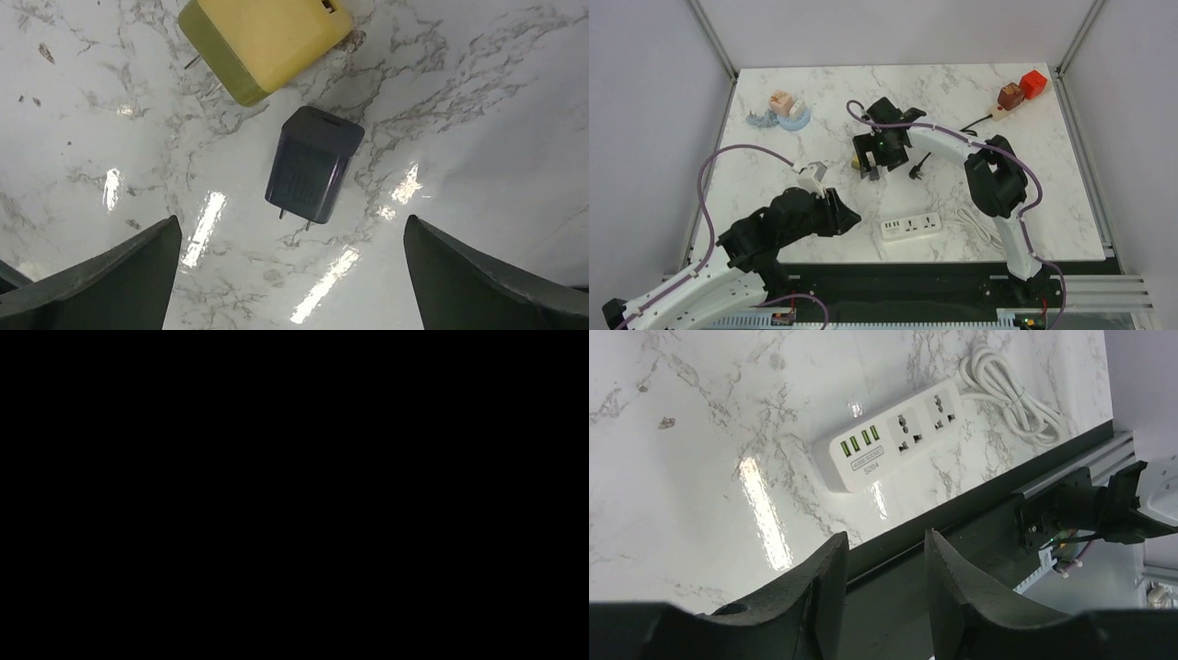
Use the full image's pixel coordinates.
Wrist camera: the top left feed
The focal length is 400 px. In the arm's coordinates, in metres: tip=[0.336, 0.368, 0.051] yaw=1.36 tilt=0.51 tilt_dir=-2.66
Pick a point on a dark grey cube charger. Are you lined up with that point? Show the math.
Dark grey cube charger: at (314, 165)
Going straight down, the gripper lands at: (299, 216)
Error right in the image ≈ 0.006 m
Error up in the image ≈ 0.023 m
Image right, in the arm's axes = (cos(yaw), sin(yaw)) = (cos(1.36), sin(1.36)) = (0.209, 0.978)
Image up, in the arm's axes = (-sin(yaw), cos(yaw)) = (-0.978, 0.209)
Move = error right · image right + error up · image up = 0.006 · (0.209, 0.978) + 0.023 · (-0.978, 0.209) = (-0.021, 0.011) m
Target = tip + move = (0.336, 0.368) + (-0.021, 0.011) = (0.315, 0.379) m
Distance to move = √((-0.021)² + 0.011²) = 0.024 m
Lined up (within 0.02 m)? 0.024 ≥ 0.02, so no
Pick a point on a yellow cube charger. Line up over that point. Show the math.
Yellow cube charger: at (265, 16)
Going straight down, the gripper lands at: (299, 216)
Error right in the image ≈ -0.010 m
Error up in the image ≈ 0.072 m
Image right, in the arm's axes = (cos(yaw), sin(yaw)) = (cos(1.36), sin(1.36)) = (0.209, 0.978)
Image up, in the arm's axes = (-sin(yaw), cos(yaw)) = (-0.978, 0.209)
Move = error right · image right + error up · image up = -0.010 · (0.209, 0.978) + 0.072 · (-0.978, 0.209) = (-0.073, 0.005) m
Target = tip + move = (0.336, 0.368) + (-0.073, 0.005) = (0.263, 0.373) m
Distance to move = √((-0.073)² + 0.005²) = 0.073 m
Lined up before moving (within 0.02 m)? 0.073 ≥ 0.02, so no
